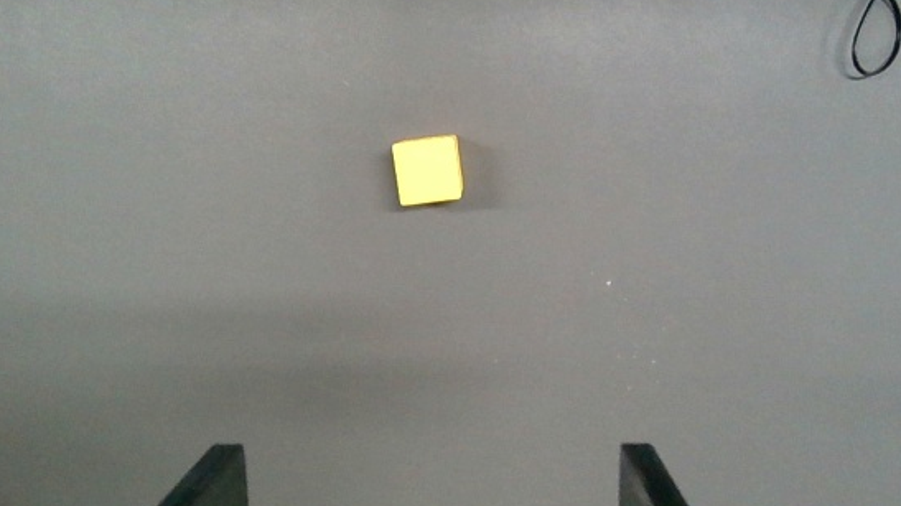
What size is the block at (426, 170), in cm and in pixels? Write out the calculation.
Real size ≈ 5.3 cm
Edge pixels: (395, 174), (460, 166)
Size in pixels = √((460 − 395)² + (174 − 166)²) = 65 px
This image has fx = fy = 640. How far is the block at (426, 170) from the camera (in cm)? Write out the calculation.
Distance from the camera = focal length × real size / size in pixels = 640 × 5.3 / 65 = 52.2 cm
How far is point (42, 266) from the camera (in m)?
0.588
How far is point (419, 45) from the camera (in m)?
0.544
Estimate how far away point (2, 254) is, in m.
0.587
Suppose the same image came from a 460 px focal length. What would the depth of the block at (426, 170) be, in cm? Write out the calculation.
Distance from the camera = focal length × real size / size in pixels = 460 × 5.3 / 65 = 37.5 cm
